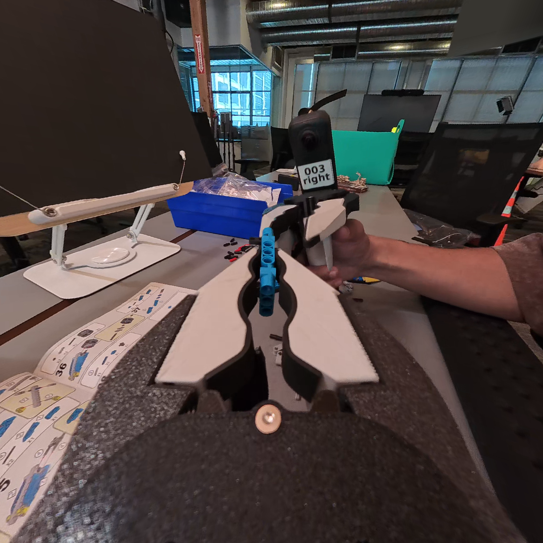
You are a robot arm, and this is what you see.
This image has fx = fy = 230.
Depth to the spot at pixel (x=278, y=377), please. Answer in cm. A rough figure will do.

25 centimetres.

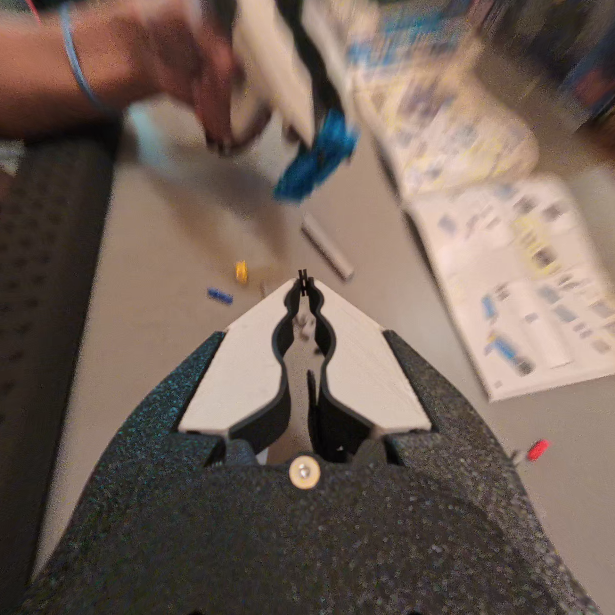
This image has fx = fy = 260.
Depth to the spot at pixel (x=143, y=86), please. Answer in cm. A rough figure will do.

24 centimetres.

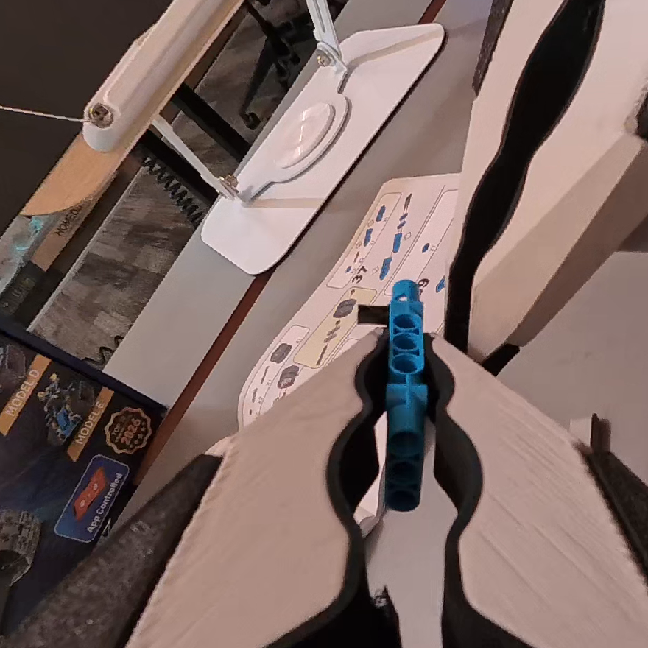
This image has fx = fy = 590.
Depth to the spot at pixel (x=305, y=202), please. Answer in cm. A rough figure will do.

45 centimetres.

